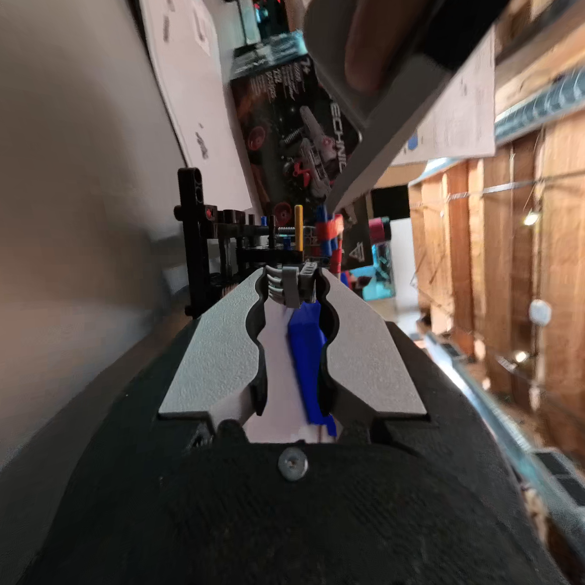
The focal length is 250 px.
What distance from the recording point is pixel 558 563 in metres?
3.506

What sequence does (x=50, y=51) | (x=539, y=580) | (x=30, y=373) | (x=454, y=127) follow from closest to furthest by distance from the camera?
(x=539, y=580) → (x=30, y=373) → (x=50, y=51) → (x=454, y=127)

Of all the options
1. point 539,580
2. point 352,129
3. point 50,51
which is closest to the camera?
point 539,580

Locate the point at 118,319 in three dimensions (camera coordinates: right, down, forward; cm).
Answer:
(-7.2, 1.1, 10.1)

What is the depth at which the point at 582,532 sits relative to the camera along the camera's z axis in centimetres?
231.3

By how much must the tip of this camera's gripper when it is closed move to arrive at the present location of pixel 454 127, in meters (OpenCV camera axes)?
(0.323, -0.315, 0.336)

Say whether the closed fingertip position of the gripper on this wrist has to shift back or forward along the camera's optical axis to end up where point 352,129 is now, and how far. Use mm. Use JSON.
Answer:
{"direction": "forward", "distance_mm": 143}

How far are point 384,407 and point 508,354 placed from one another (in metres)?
5.586

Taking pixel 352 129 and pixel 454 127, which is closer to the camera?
pixel 352 129

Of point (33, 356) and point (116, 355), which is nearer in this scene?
point (33, 356)

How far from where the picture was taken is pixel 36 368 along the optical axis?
73mm

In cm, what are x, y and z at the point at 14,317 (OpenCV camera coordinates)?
(-7.9, 0.7, 7.0)

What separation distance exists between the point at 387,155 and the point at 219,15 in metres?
0.367

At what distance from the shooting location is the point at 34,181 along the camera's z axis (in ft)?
0.263

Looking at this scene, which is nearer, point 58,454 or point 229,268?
point 58,454

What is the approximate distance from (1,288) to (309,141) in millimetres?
319

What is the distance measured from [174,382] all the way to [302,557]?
0.050 m

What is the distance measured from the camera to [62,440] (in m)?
0.076

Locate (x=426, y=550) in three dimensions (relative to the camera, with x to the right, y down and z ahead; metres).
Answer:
(0.021, 0.041, 0.039)

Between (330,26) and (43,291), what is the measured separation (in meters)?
0.133

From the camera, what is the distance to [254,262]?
0.518 ft

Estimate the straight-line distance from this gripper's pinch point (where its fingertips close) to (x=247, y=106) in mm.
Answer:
266

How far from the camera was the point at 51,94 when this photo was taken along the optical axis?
0.090 meters

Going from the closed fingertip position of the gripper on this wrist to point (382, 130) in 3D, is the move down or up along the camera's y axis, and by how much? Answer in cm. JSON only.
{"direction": "up", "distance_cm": 4.6}

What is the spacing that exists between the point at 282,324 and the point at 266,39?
384 millimetres

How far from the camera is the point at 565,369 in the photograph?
3.031 meters

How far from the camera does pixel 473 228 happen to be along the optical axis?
4.832m
